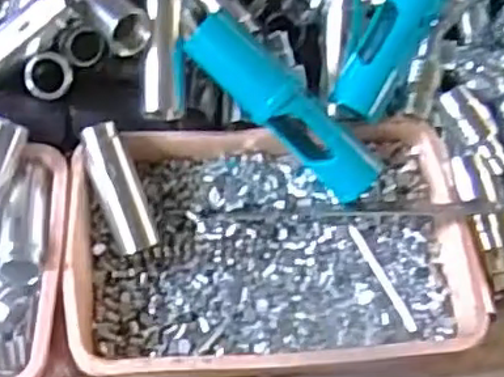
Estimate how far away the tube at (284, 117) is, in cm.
40.5
